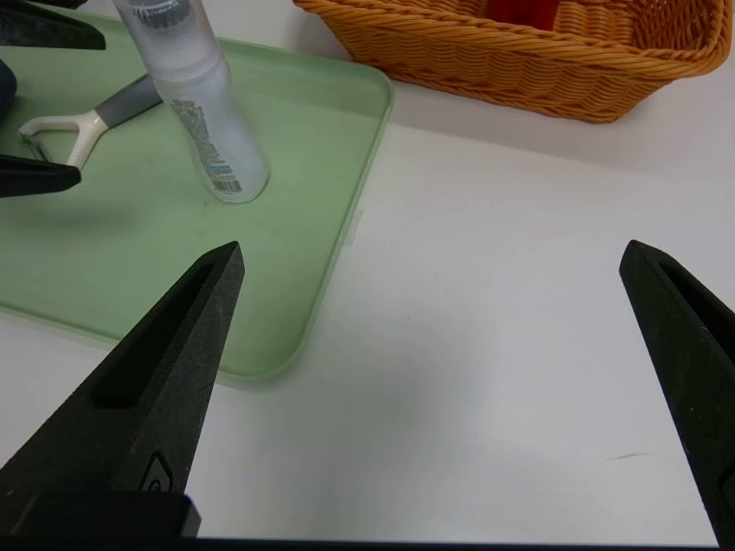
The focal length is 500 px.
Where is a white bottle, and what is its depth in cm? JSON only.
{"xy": [167, 24], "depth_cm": 23.4}
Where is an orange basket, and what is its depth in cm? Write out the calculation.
Position in the image: (576, 71)
Edge pixels: (357, 61), (723, 61)
Size in the image = 723 - 357 = 366 px
Physical size ≈ 25.3 cm
Distance = focal length × physical size / size in the image = 500 × 25.3 / 366 = 34.6 cm
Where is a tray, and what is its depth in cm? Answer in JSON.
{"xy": [68, 257], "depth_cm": 34.1}
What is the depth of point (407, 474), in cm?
27.8
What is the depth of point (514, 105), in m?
0.396
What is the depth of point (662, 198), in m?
0.360
